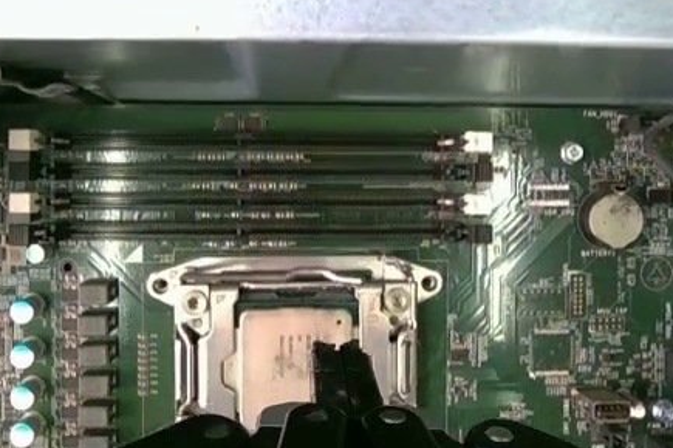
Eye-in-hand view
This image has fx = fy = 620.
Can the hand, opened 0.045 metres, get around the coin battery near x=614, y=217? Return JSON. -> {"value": true}
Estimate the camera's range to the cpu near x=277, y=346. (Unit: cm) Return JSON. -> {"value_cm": 21}
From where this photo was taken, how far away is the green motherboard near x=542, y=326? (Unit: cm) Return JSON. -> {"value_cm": 22}
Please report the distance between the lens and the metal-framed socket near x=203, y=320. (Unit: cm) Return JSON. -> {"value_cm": 21}
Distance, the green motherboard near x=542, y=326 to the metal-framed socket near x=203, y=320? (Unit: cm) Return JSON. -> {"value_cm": 12}
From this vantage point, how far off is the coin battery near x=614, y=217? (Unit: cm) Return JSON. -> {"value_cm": 22}
